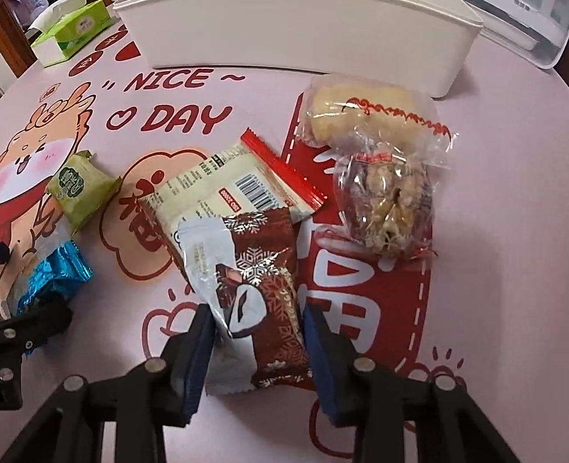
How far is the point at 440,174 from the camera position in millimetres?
165

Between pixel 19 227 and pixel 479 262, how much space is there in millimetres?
336

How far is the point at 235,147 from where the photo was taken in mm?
156

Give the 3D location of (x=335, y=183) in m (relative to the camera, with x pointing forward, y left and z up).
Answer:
(0.158, -0.029, 0.027)

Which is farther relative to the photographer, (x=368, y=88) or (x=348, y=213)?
(x=368, y=88)

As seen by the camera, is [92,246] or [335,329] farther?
[92,246]

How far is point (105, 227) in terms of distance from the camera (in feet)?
0.50

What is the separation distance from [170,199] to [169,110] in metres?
0.10

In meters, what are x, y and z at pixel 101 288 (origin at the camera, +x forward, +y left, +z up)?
(0.134, 0.105, -0.033)

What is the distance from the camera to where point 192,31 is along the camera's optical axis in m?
0.18

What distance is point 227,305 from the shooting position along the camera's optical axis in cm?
11.3

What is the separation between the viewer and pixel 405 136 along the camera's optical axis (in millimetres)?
129

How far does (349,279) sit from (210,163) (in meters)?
0.10

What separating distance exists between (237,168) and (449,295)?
135 millimetres

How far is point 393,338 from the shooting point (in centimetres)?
12.2

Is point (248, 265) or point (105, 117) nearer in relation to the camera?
point (248, 265)

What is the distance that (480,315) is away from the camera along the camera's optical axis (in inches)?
4.88
